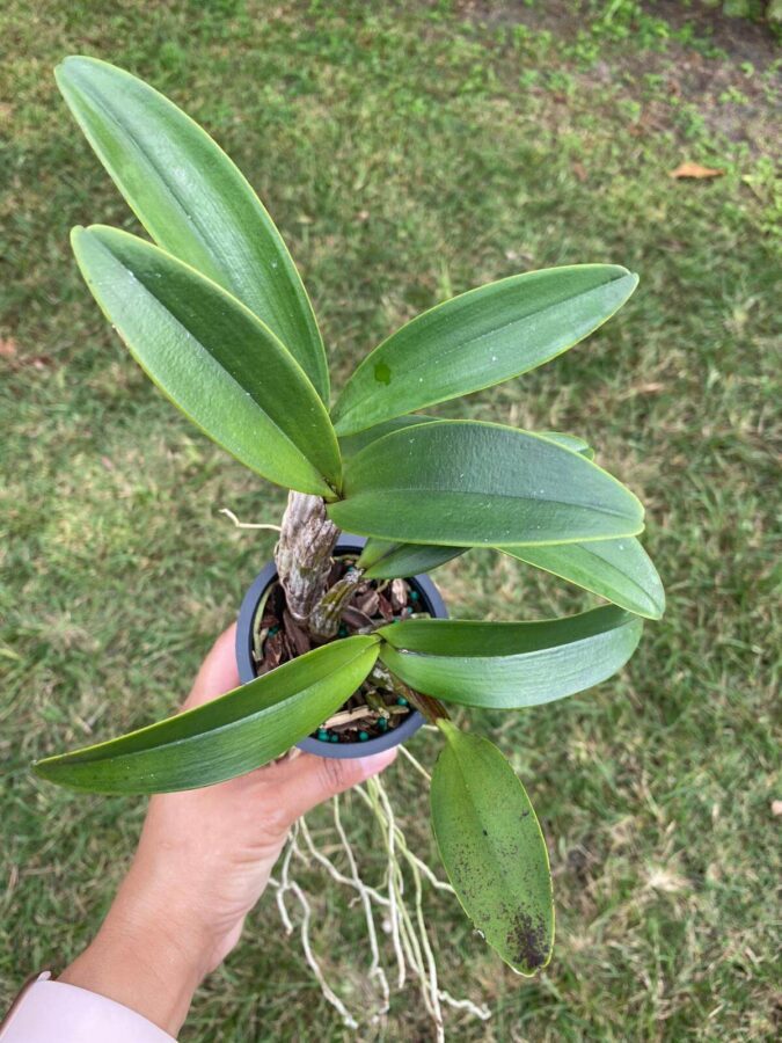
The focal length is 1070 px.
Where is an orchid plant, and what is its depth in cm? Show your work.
Location: (368, 488)
Opposite edges: (104, 64), (549, 954)
Size in pixels = √((549 - 104)² + (954 - 64)²) = 995 px
Real size ≈ 34.9 cm
Depth = focal length × real size / size in pixels = 1070 × 34.9 / 995 = 37.5 cm
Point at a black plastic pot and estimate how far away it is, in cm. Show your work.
Location: (250, 675)
Opposite edges: (264, 568), (401, 742)
Size in pixels = √((401 - 264)² + (742 - 568)²) = 221 px
Real size ≈ 10.1 cm
Depth = focal length × real size / size in pixels = 1070 × 10.1 / 221 = 48.9 cm
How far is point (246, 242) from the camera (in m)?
0.381
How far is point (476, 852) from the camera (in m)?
0.399
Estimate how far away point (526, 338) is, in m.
0.376
